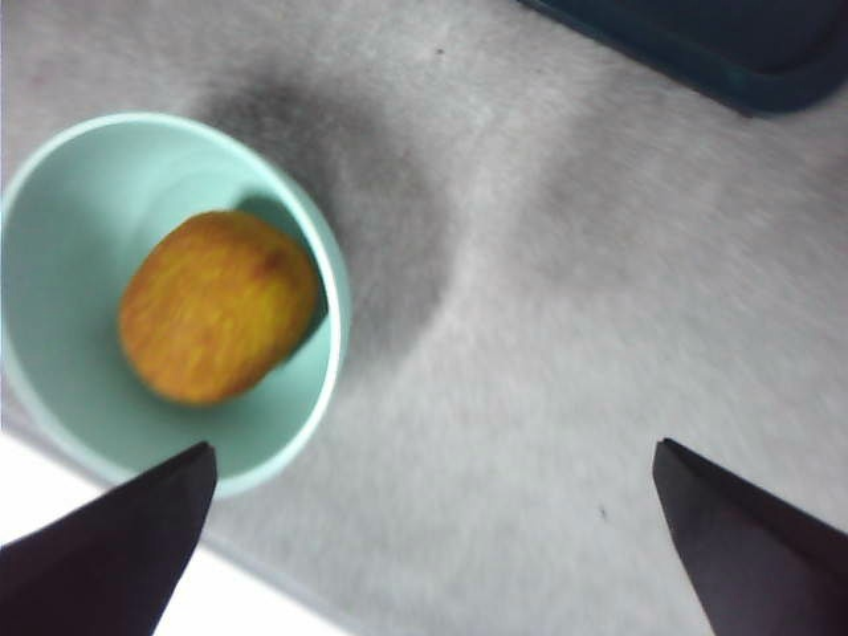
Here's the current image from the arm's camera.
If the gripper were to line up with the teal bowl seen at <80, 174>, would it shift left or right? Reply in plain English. Relative to my fingers, the teal bowl seen at <80, 174> is on my left.
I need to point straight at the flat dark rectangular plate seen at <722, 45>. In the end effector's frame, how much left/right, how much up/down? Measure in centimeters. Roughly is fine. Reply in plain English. The in-plane displacement from the gripper axis to the flat dark rectangular plate seen at <722, 45> amounts to 9 centimeters to the right and 8 centimeters up.
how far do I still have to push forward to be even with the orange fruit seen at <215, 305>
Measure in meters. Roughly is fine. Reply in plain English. The forward distance from the fingertips along the approach axis to the orange fruit seen at <215, 305> is 0.08 meters.
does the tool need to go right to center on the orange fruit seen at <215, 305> no
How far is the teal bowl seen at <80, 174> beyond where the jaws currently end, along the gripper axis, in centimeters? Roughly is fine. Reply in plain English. Projected onto the approach axis, the distance from the fingertips to the teal bowl seen at <80, 174> comes to 9 centimeters.
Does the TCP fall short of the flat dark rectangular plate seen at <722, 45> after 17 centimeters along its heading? no
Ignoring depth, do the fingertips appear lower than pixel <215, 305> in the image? Yes.
